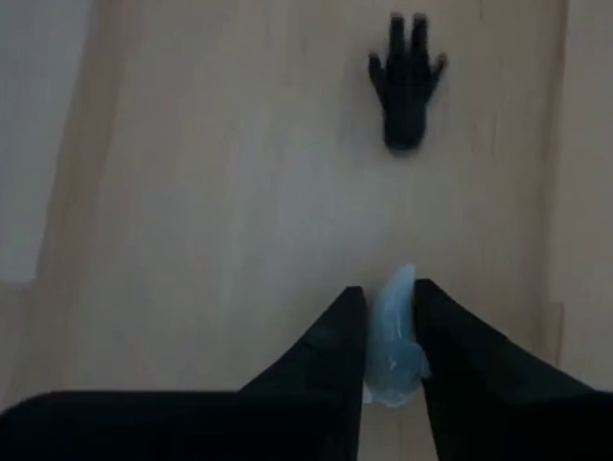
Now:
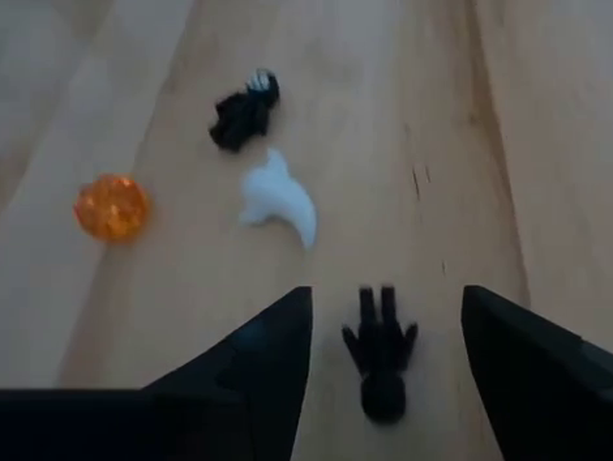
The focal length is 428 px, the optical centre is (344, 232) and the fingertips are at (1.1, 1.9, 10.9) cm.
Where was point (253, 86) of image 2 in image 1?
out of view
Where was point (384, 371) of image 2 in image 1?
[407, 101]
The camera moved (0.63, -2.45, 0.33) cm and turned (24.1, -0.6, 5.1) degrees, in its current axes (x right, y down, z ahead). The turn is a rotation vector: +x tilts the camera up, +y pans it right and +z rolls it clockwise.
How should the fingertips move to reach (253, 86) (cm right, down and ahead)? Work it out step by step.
Same point in image 1: out of view, so can't triangulate
Depth ≈ 16.7 cm
Right of the camera = (x - centre x) × depth / focal length = (253 - 344) × 16.7 / 428 = -3.6 cm
Down from the camera = (y - centre y) × depth / focal length = (86 - 232) × 16.7 / 428 = -5.7 cm
From the fingertips = (right, down, depth) - fingertips = (-3.6, -5.7, 16.7) - (1.1, 1.9, 10.9) = (-4.7, -7.6, 5.8) cm
Between the fingers? no
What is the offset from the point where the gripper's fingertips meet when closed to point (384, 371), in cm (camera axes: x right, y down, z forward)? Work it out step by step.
Same point in image 1: (407, 101)
Lens distortion: small
Corrected for the turn = (407, 101) rotated by (-24.1, 0.6, -5.1) degrees = (406, 280)
Disparity in y = 280 - 371 = -91 px
Pixels from centre = 280 - 232 = 48 px
Depth = (focal length × move down - pixels from centre × move ahead) / disparity = (428 × (-2.45) - 48 × 0.33) / (-91) = (-1048.6 - 15.84) / (-91) = -1064.44 / (-91) = 11.7 cm
Right of the camera = (x - centre x) × depth / focal length = (384 - 344) × 11.7 / 428 = 1.1 cm
Down from the camera = (y - centre y) × depth / focal length = (371 - 232) × 11.7 / 428 = 3.8 cm
From the fingertips = (right, down, depth) - fingertips = (1.1, 3.8, 11.7) - (1.1, 1.9, 10.9) = (0.0, 1.9, 0.8) cm
Between the fingers? no
